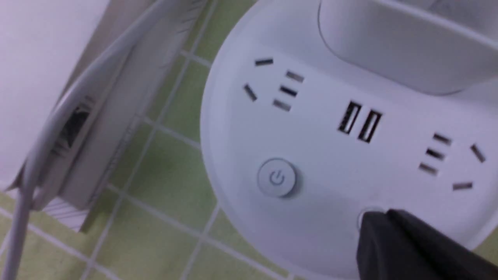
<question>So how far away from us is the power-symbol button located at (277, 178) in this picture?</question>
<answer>It's about 15 centimeters away.</answer>
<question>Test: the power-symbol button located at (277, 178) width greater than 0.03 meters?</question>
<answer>no</answer>
